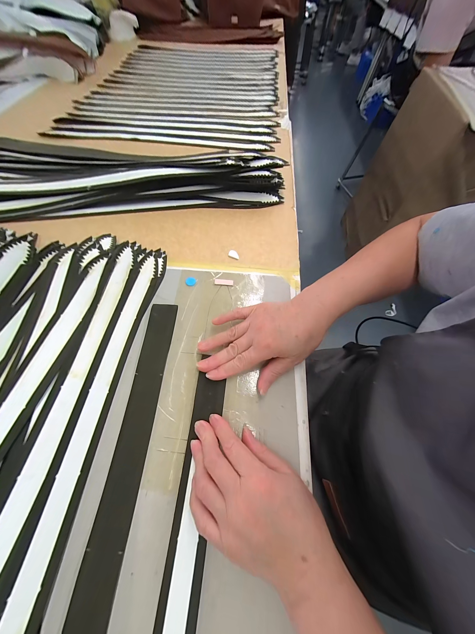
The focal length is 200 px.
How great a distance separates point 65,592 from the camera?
0.588ft

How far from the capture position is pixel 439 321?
234mm

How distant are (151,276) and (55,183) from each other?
304mm

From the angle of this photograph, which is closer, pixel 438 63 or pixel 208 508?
pixel 208 508

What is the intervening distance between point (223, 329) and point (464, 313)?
26.7 cm

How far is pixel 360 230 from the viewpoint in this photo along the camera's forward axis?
130.3 centimetres

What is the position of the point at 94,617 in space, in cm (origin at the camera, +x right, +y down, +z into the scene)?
(-12.4, 25.9, 17.7)

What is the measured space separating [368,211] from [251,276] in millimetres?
1296

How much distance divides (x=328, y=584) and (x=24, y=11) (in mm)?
1744

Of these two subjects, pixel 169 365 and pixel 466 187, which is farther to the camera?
pixel 466 187

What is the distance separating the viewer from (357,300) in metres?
0.27

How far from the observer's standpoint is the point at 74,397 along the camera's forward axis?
0.748ft

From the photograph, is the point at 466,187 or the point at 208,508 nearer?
the point at 208,508

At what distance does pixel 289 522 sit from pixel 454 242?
0.33 meters

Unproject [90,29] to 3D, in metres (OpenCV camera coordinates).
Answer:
(-0.595, -1.163, 0.830)

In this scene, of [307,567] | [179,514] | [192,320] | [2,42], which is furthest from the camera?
[2,42]

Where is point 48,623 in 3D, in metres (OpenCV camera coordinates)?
(-0.159, 0.256, 0.171)

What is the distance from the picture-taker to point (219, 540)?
6.81 inches

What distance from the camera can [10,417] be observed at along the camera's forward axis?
0.20 meters

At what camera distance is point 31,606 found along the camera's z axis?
16.8 cm

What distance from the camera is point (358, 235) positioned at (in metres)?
1.32

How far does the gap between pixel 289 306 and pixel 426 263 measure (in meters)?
0.17

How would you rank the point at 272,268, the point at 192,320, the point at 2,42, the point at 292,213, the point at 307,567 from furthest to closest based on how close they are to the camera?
the point at 2,42 > the point at 292,213 > the point at 272,268 > the point at 192,320 > the point at 307,567
